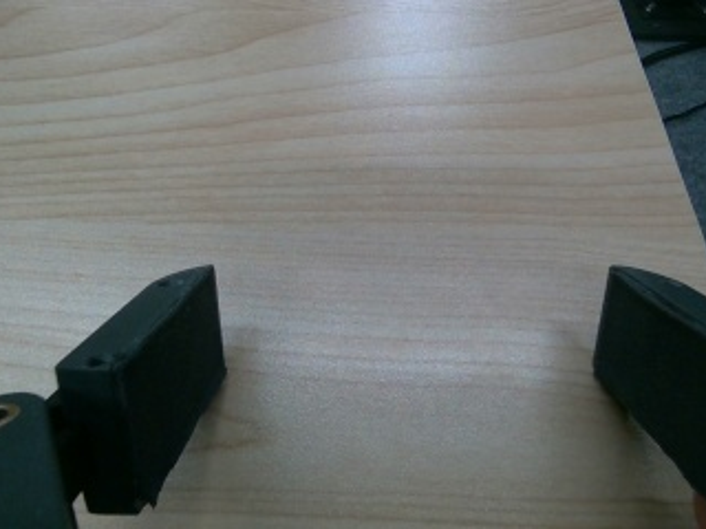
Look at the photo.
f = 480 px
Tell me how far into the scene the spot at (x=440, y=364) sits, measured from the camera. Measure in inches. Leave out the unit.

4.0

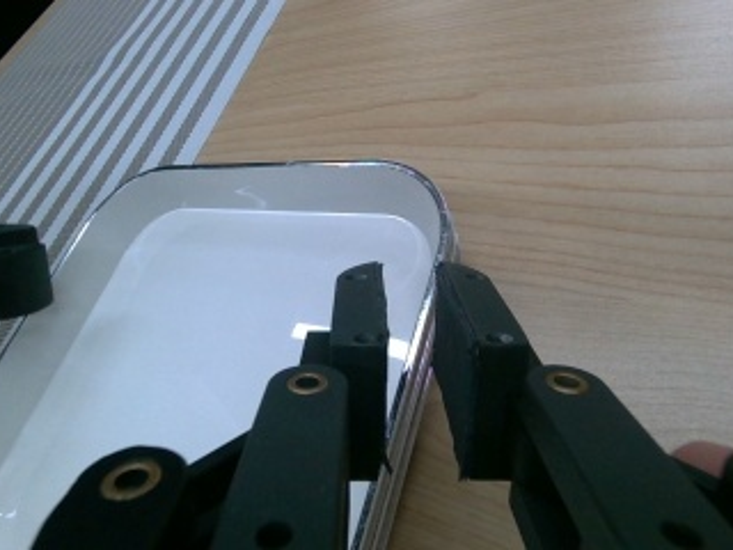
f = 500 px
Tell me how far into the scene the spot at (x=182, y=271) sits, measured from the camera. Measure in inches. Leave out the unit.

7.9

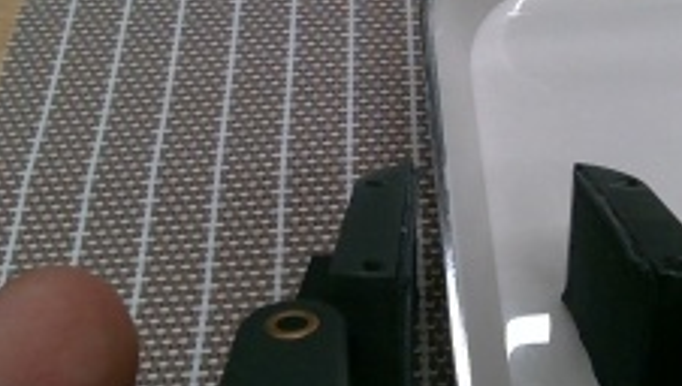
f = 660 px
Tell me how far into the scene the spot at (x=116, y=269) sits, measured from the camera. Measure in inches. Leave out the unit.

4.9

